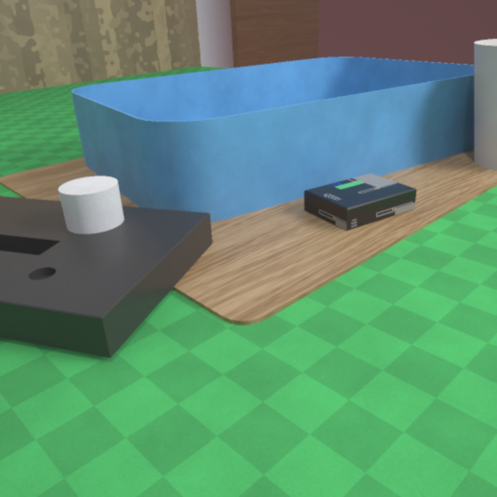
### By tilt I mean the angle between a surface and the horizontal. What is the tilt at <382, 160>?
About 90°.

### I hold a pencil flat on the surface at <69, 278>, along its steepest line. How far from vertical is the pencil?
About 90°.

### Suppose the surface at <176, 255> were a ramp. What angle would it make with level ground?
About 90°.

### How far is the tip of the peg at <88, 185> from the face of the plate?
About 2.2 cm.

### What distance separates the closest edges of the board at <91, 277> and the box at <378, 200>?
About 7.3 cm.

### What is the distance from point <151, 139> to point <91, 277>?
About 11.6 cm.

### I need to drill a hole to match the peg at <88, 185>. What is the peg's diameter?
About 3.1 cm.

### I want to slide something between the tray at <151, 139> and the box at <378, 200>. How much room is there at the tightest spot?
About 2.1 cm.

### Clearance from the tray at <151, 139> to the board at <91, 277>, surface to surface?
About 2.3 cm.

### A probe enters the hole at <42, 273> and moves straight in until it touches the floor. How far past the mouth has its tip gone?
About 0.4 cm.

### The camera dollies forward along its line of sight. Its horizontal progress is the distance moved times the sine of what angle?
About 64°.

